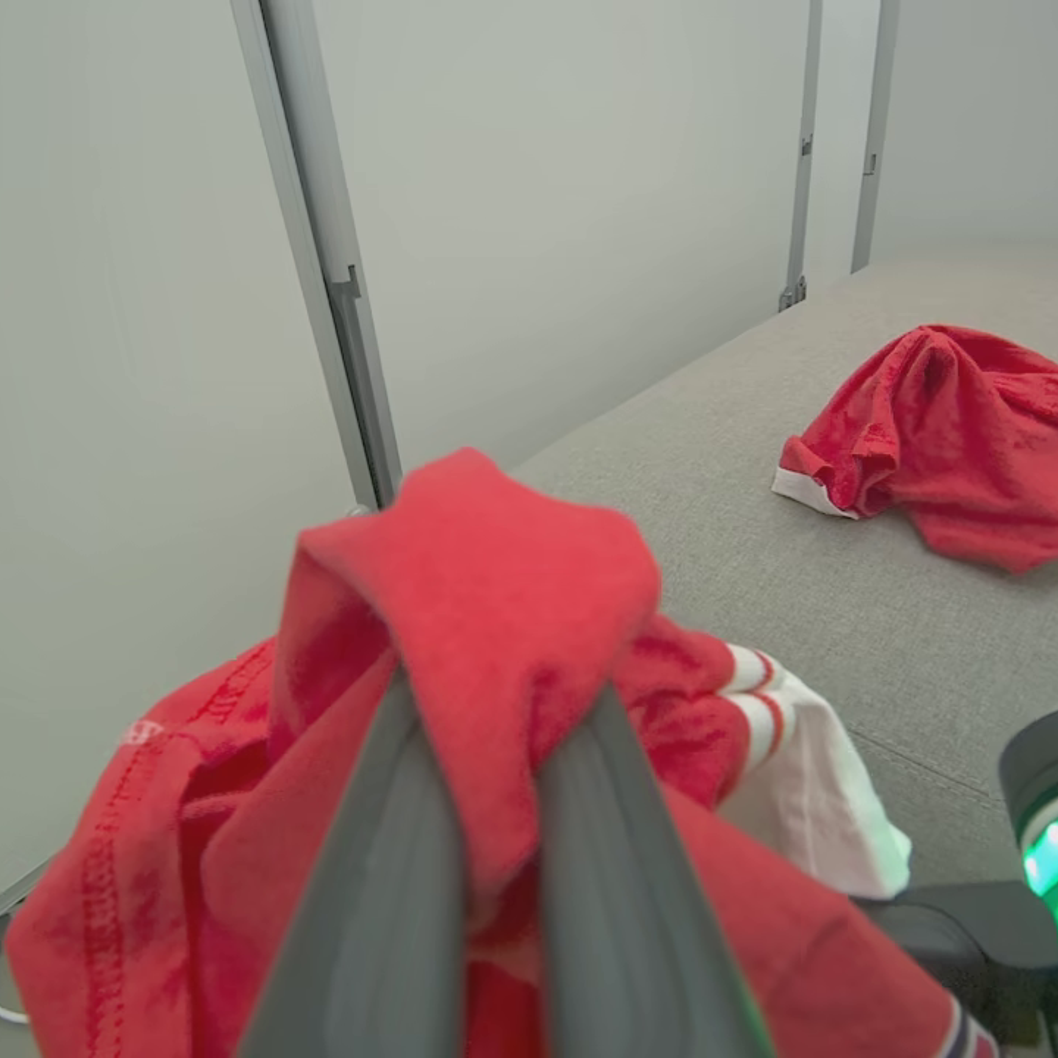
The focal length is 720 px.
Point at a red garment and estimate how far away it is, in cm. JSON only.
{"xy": [960, 431], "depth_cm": 42.9}
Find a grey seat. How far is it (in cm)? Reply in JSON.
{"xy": [947, 648], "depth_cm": 38.6}
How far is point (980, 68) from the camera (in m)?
1.119
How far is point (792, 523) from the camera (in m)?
0.487
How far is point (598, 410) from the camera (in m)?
1.141
